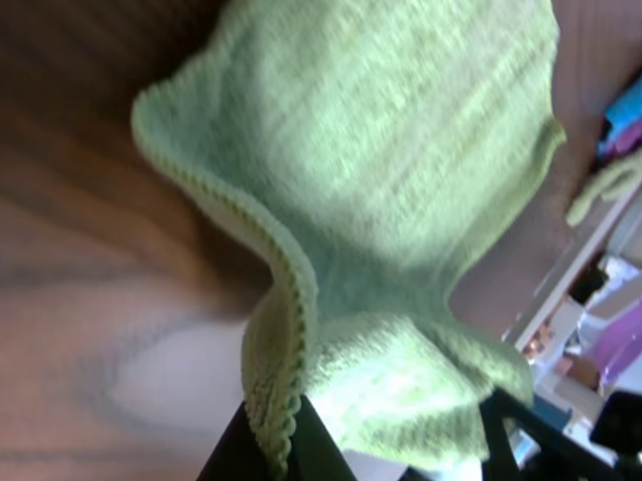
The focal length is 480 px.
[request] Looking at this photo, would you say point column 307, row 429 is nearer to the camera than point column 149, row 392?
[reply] Yes.
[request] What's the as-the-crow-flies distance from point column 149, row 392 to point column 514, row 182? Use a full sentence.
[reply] As the crow flies, point column 149, row 392 to point column 514, row 182 is 29.5 cm.
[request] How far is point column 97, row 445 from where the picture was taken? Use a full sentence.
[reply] Along the camera's viewing axis, point column 97, row 445 is 16.6 cm out.
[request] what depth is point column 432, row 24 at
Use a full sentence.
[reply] Looking through the camera, point column 432, row 24 is about 18.5 cm away.
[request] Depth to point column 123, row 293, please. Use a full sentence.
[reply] The depth of point column 123, row 293 is 13.8 cm.
